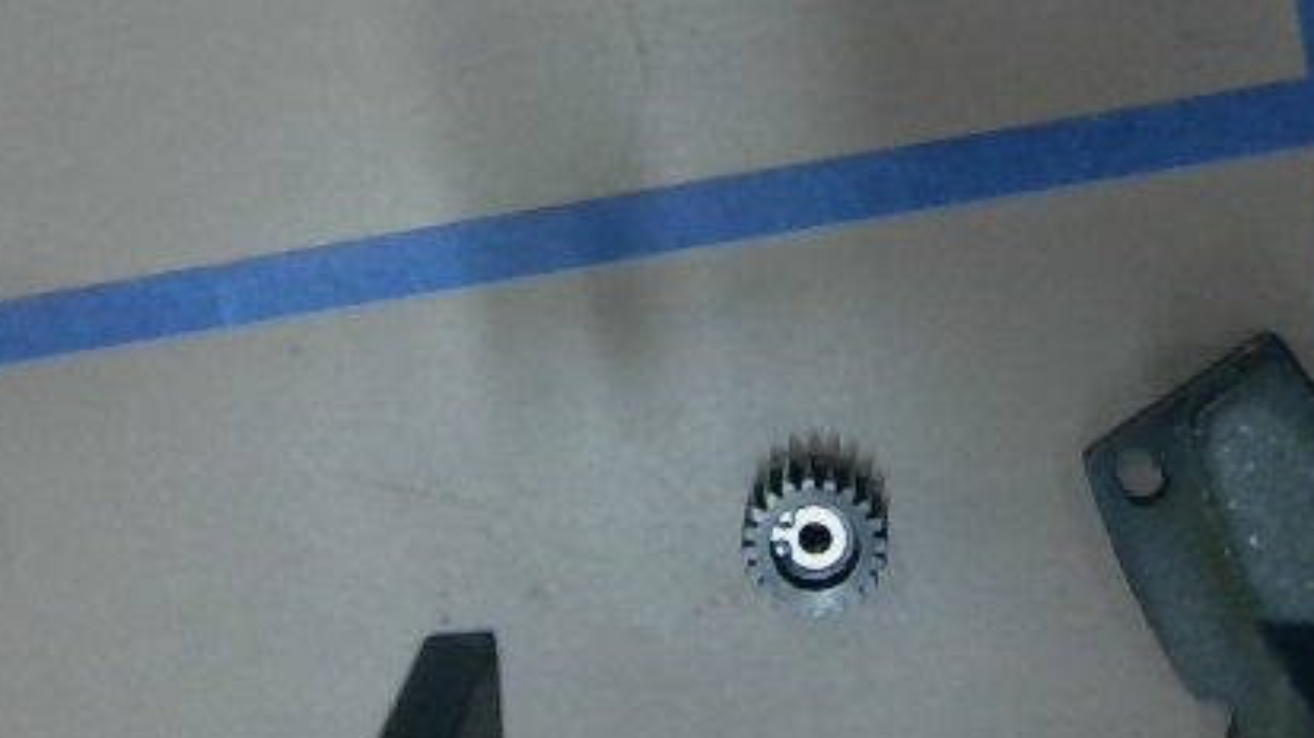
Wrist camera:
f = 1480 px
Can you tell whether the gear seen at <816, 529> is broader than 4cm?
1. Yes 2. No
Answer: 2. No
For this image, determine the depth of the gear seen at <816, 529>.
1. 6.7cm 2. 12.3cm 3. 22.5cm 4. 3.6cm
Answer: 3. 22.5cm
